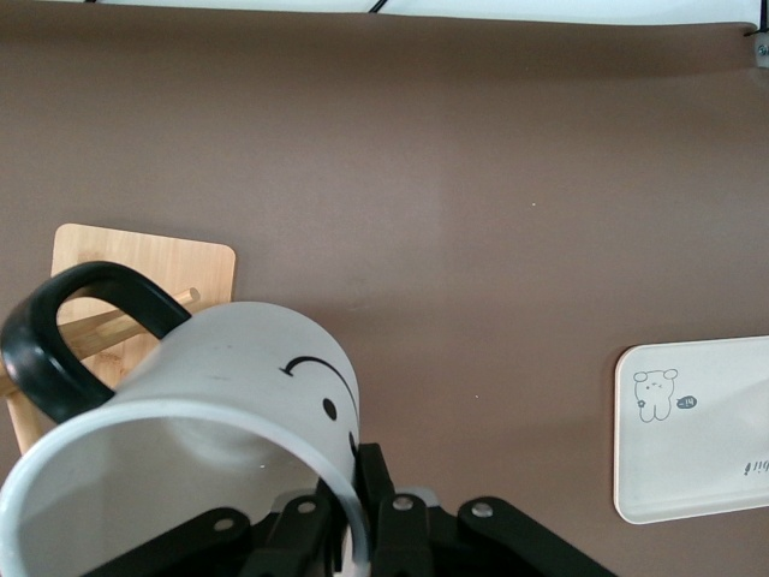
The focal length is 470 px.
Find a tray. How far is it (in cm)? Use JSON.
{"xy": [692, 399], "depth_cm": 56.4}
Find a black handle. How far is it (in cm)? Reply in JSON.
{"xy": [41, 363], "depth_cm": 11.2}
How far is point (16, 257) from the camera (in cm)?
42.6
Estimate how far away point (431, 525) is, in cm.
11.0
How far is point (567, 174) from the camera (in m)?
0.515
